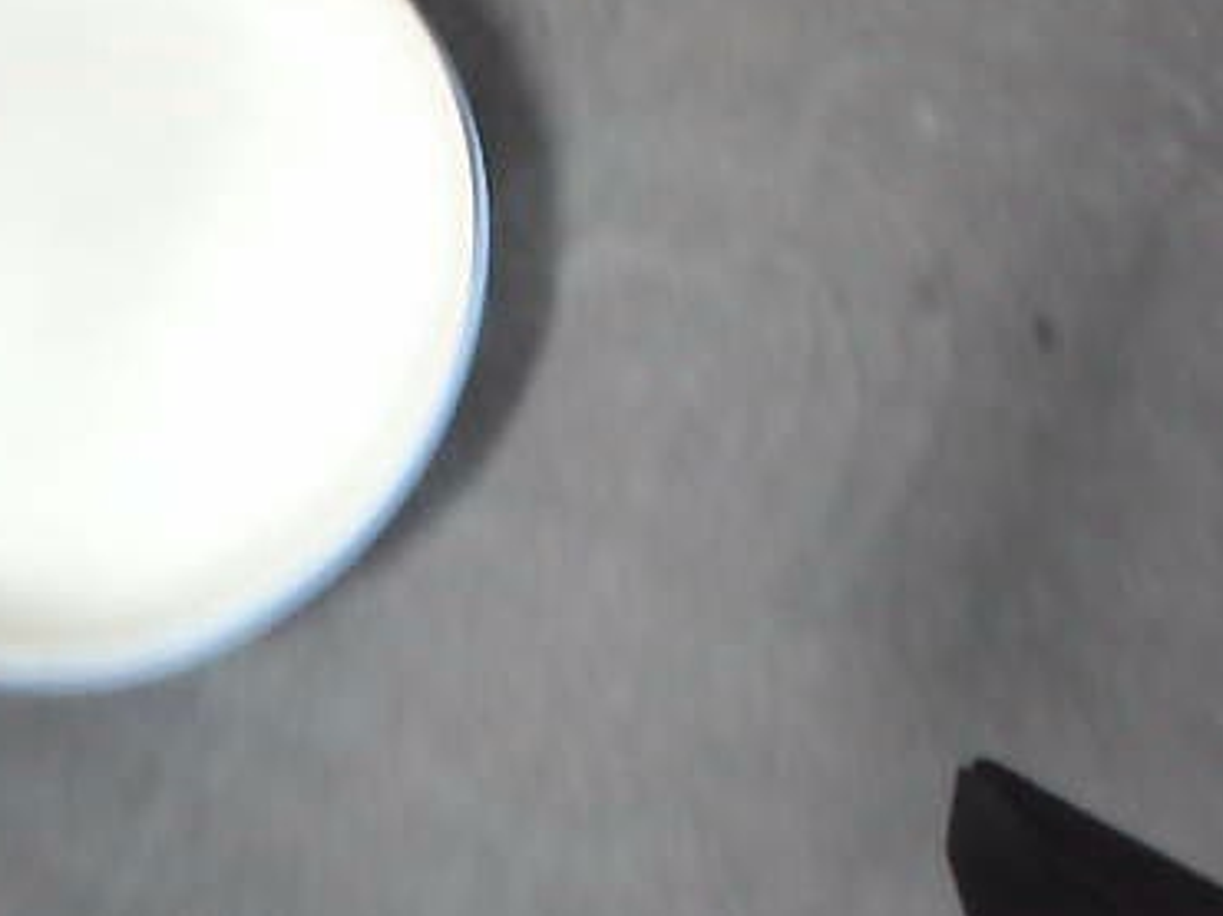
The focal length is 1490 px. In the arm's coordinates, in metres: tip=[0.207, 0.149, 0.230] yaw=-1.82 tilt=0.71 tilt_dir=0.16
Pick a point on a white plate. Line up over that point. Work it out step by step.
White plate: at (71, 229)
Spot straight below the gripper: (718, 847)
Error right in the image ≈ -0.151 m
Error up in the image ≈ 0.149 m
Image right, in the arm's axes = (cos(yaw), sin(yaw)) = (cos(-1.82), sin(-1.82)) = (-0.247, -0.969)
Image up, in the arm's axes = (-sin(yaw), cos(yaw)) = (0.969, -0.247)
Move = error right × image right + error up × image up = -0.151 × (-0.247, -0.969) + 0.149 × (0.969, -0.247) = (0.182, 0.110) m
Target = tip + move = (0.207, 0.149) + (0.182, 0.110) = (0.389, 0.259) m
Distance to move = √(0.182² + 0.110²) = 0.213 m
Lined up before moving (within 0.02 m)? 0.213 ≥ 0.02, so no
